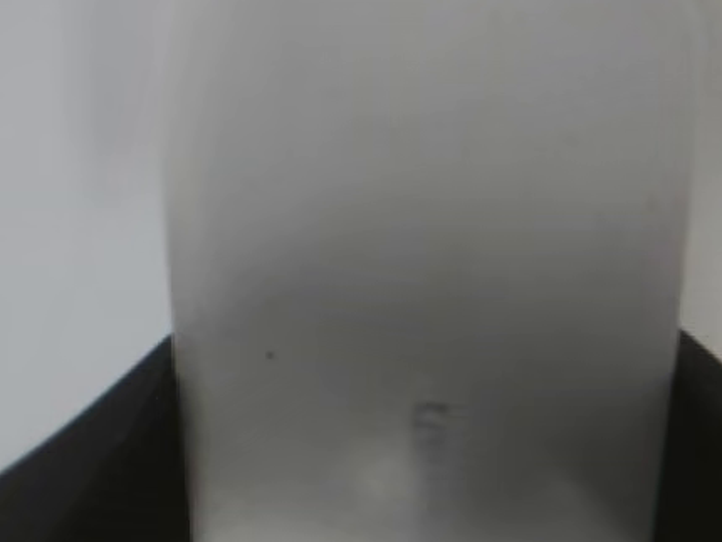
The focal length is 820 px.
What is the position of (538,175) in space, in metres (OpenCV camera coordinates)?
(0.021, -0.011, 0.095)

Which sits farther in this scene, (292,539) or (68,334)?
(68,334)

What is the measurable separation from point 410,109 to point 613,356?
0.04 m

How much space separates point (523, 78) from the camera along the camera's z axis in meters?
0.09

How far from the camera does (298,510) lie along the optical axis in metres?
0.11

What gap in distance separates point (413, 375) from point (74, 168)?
115 millimetres

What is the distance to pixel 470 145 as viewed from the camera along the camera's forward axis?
9.5 centimetres

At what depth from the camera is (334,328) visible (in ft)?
0.33

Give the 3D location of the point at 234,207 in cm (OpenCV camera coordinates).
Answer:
(-1.5, -0.8, 9.8)

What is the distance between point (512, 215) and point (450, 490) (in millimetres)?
37

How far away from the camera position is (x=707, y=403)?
0.09 meters

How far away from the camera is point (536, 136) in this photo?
94 millimetres

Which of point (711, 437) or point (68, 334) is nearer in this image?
point (711, 437)

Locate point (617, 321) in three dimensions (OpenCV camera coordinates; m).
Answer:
(0.032, 0.006, 0.101)

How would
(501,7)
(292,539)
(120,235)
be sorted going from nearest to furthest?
1. (501,7)
2. (292,539)
3. (120,235)

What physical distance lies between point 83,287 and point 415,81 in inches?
4.94

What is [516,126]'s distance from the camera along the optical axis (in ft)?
0.31

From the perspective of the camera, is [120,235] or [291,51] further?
[120,235]

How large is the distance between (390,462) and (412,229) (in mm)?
31

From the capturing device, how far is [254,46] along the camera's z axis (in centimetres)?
9.3

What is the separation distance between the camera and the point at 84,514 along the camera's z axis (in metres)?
0.08

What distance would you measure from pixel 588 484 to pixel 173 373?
5.5 centimetres

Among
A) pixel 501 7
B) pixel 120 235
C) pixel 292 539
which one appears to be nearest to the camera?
pixel 501 7
